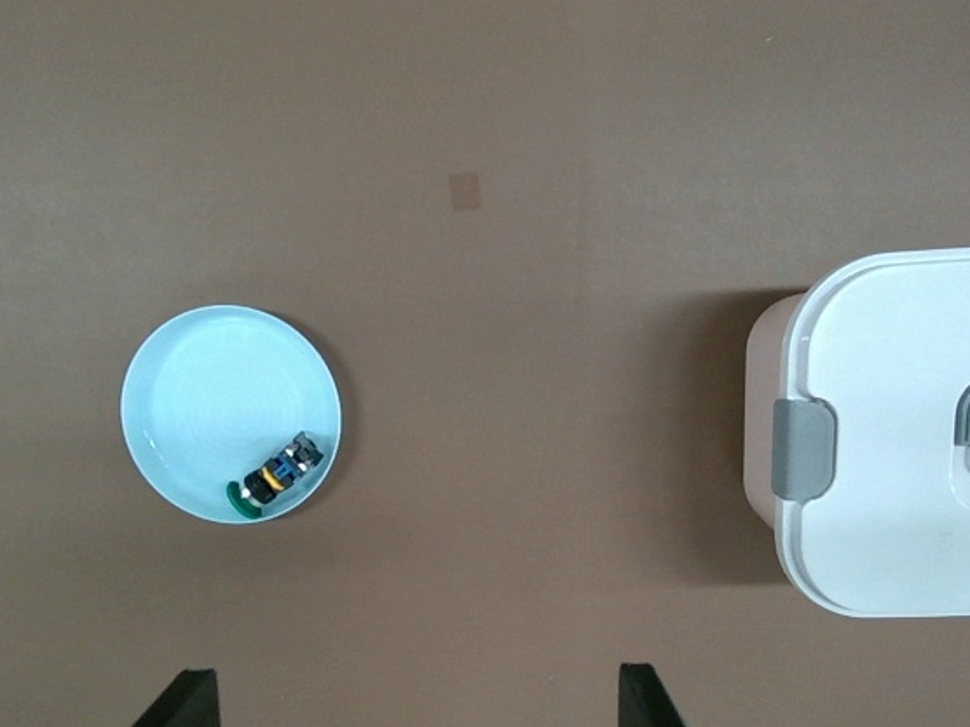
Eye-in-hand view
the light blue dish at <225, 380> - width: 18.6 centimetres.
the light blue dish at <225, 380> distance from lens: 57.1 centimetres.
